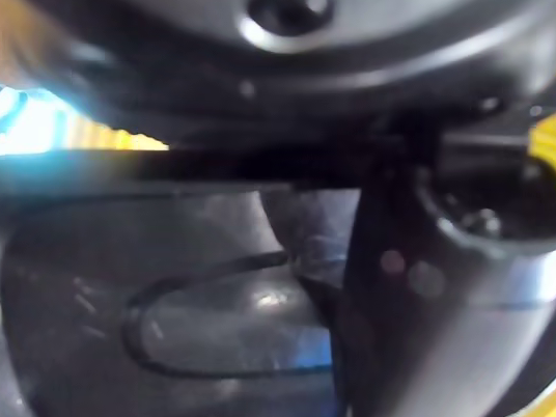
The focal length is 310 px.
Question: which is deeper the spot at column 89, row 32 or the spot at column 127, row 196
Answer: the spot at column 127, row 196

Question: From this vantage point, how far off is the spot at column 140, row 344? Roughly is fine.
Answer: 110 mm

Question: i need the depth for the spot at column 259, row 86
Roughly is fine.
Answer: 49 mm

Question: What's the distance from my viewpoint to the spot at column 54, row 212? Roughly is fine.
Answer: 92 mm

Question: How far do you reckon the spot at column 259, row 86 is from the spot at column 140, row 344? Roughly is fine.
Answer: 103 mm

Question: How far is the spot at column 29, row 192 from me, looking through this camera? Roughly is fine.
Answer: 76 mm

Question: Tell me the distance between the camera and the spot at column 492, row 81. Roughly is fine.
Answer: 45 mm

